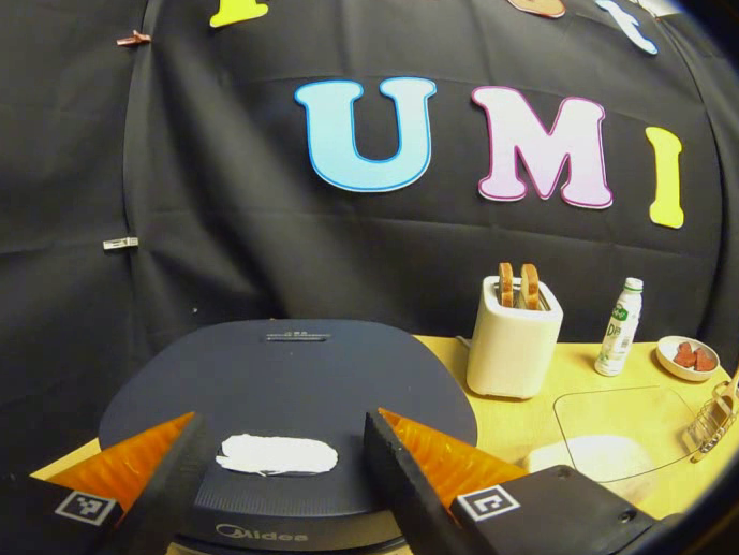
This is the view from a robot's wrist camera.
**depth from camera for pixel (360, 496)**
0.116 meters

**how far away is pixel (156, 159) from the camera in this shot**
0.749 meters

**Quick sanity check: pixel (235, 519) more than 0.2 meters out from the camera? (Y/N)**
N

